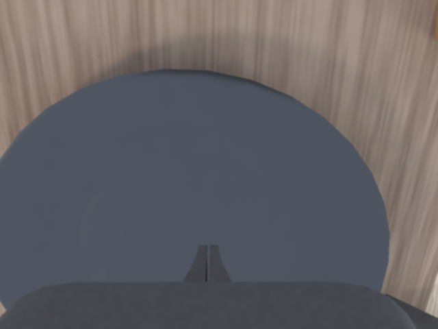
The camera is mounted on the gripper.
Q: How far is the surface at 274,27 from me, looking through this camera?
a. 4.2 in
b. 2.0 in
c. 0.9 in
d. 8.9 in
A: d
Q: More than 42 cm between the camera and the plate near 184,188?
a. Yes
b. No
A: b
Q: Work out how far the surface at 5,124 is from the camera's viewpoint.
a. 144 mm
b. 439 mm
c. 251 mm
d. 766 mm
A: c
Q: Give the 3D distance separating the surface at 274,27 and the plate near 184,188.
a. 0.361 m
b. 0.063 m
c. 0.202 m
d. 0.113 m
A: d
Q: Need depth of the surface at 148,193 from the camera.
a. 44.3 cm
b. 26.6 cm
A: b
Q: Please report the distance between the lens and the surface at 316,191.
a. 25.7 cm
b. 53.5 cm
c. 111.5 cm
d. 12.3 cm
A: a
